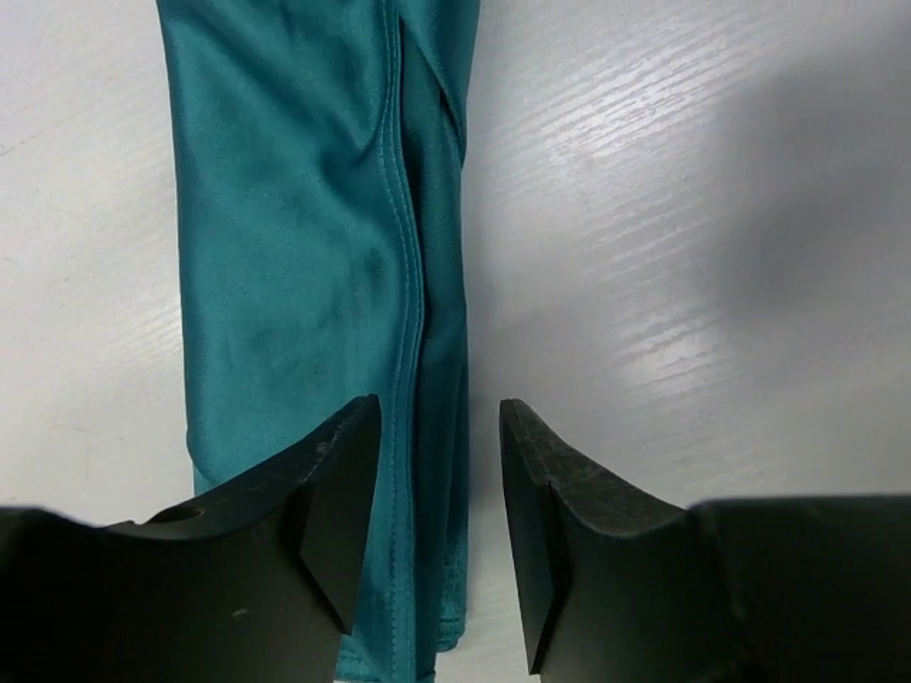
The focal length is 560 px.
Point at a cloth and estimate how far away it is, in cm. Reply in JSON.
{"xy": [318, 113], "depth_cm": 14.9}
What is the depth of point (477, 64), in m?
0.15
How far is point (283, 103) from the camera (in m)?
0.15
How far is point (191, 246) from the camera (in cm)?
16.4
